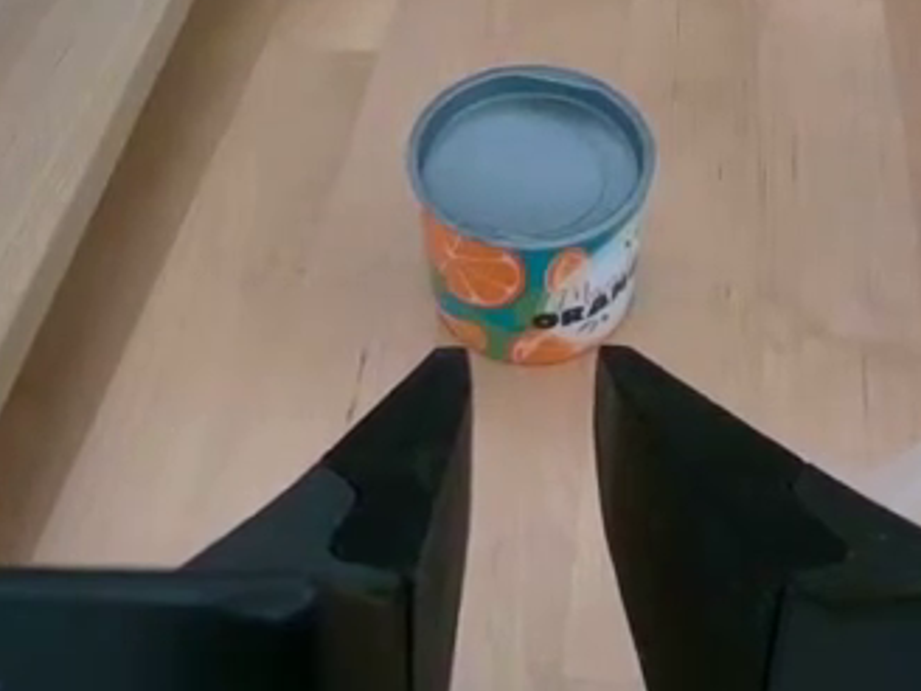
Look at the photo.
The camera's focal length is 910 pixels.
Q1. I need to line up with the orange-label can at pixel (532, 214). How far sideways? Use inches. Format: JSON Positive means right.
A1. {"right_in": 0.5}

Q2. How far is the orange-label can at pixel (532, 214) in front of your fingers, counting only the gripper's forward direction? Use inches. Format: JSON
A2. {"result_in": 4.9}

